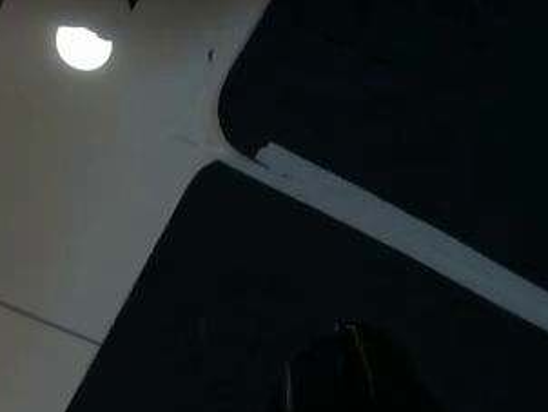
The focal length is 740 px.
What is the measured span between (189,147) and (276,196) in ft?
0.28

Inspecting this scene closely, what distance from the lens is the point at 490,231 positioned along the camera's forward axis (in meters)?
0.65

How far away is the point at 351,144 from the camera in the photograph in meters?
0.63

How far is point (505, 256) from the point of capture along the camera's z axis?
654mm

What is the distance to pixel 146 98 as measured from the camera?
2.034 ft

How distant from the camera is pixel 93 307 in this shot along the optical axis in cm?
67.6

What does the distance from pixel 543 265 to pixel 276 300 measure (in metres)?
0.24

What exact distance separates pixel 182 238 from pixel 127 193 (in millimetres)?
62

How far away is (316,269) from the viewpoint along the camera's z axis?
65.8cm

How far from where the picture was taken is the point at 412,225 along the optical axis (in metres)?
0.64

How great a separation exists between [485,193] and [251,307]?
232 mm

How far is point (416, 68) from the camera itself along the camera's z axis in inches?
24.19

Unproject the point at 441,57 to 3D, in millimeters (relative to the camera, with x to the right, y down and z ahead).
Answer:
(140, -124, 612)

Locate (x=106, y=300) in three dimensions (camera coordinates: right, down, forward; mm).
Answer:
(-154, 86, 673)

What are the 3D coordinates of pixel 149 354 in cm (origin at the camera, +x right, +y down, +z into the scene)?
(-11.6, 13.8, 68.3)

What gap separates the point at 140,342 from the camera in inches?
26.81

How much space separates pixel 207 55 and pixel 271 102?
0.07 metres
